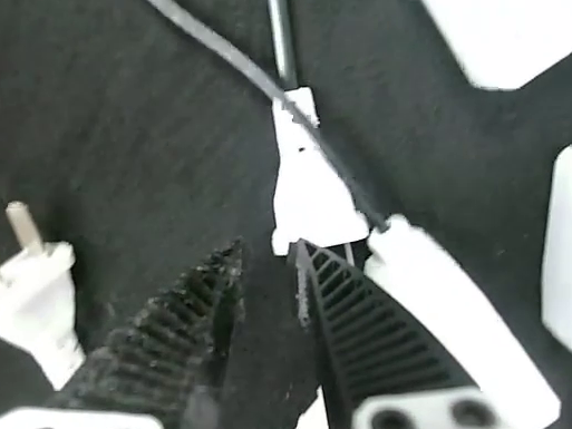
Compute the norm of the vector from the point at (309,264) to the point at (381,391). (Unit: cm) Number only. 4.0
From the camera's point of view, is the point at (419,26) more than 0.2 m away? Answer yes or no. No.
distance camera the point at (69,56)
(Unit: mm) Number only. 117
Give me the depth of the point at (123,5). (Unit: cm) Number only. 11.3
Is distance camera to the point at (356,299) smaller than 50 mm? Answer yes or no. No.
